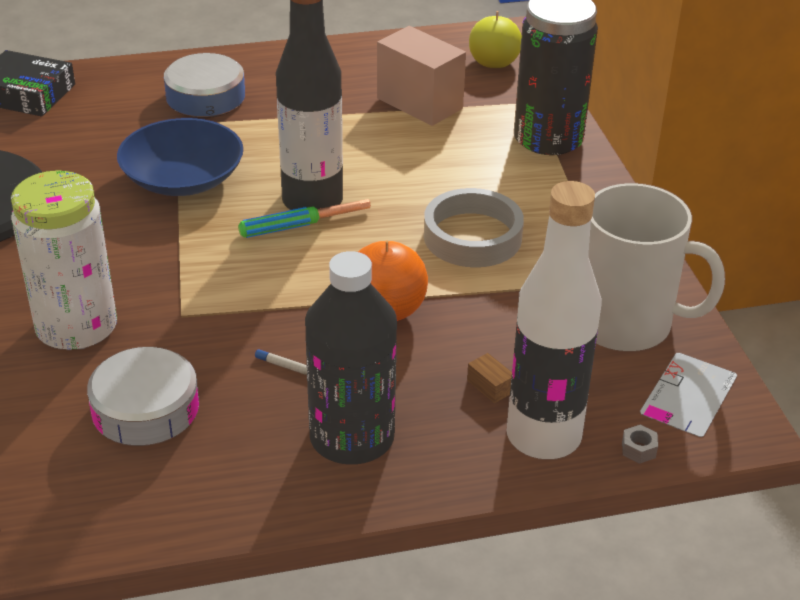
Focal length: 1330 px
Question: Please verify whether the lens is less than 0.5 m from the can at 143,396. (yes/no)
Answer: No.

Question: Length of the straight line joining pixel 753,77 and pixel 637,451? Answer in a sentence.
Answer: Pixel 637,451 lies at a distance from pixel 753,77 of about 1.30 m.

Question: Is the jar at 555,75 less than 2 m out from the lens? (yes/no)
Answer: Yes.

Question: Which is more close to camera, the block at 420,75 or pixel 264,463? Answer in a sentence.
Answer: Measured from the camera, the closer of the block at 420,75 and pixel 264,463 is pixel 264,463.

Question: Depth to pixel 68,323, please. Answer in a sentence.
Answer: The depth at pixel 68,323 is 1.10 m.

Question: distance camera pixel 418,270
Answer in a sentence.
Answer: Pixel 418,270 appears at a camera distance of 1.12 m.

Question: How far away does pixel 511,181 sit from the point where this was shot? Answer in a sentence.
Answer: Pixel 511,181 has a depth from the camera of 1.32 m.

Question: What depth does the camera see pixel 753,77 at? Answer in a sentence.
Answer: Along the camera's viewing axis, pixel 753,77 is 2.17 m out.

